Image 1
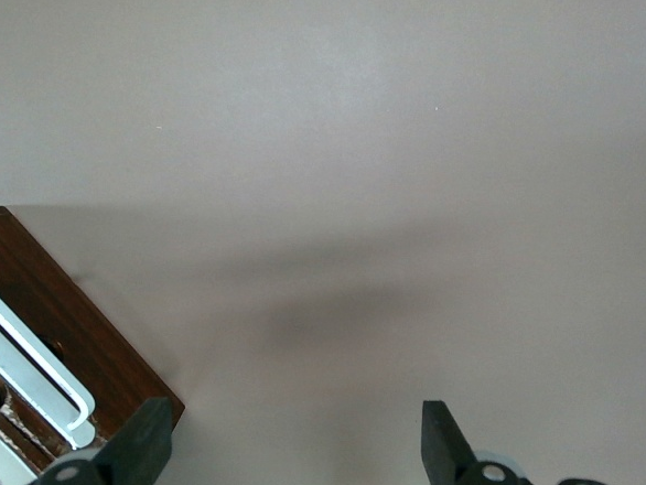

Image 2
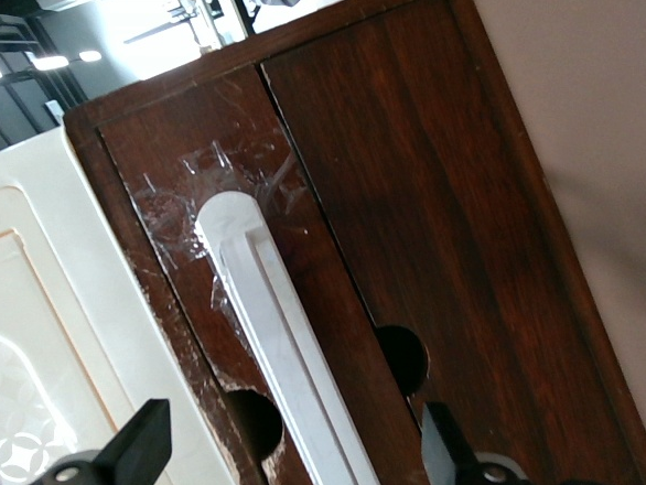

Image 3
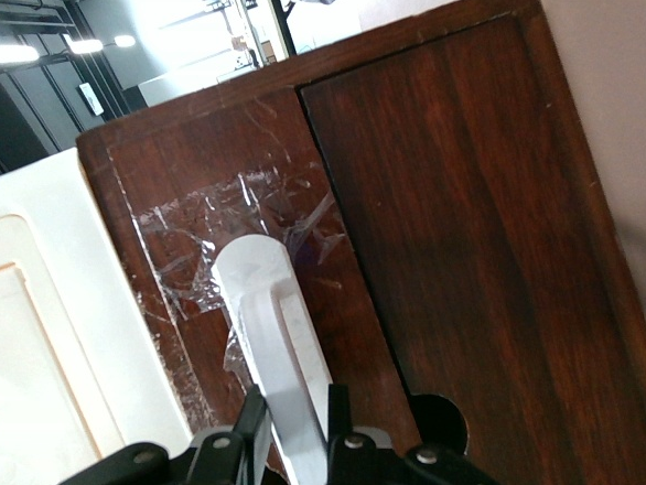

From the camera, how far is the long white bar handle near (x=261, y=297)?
Approximately 0.155 m.
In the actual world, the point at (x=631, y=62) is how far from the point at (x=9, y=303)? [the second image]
Approximately 0.281 m.
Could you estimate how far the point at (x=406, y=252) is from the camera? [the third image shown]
It's about 0.189 m away.
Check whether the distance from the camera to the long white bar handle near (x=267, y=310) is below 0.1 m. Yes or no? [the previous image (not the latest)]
no
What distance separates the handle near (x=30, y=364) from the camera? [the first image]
0.402 m or so.
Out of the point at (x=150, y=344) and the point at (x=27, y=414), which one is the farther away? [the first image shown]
The point at (x=150, y=344).
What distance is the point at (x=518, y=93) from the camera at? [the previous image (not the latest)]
The point at (x=518, y=93) sits about 0.222 m away.
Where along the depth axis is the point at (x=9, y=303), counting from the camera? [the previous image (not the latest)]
Looks like 0.201 m.
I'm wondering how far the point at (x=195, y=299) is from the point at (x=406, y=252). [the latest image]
0.094 m or so.
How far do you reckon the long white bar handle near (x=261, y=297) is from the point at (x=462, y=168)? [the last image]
I'd say 0.105 m.
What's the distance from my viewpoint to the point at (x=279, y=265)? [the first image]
Depth: 0.554 m.
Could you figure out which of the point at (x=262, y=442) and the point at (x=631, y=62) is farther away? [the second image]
The point at (x=262, y=442), I'd say.
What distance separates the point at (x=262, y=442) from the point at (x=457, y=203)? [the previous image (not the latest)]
About 0.160 m, straight-line.
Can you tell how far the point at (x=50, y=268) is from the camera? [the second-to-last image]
0.201 m.
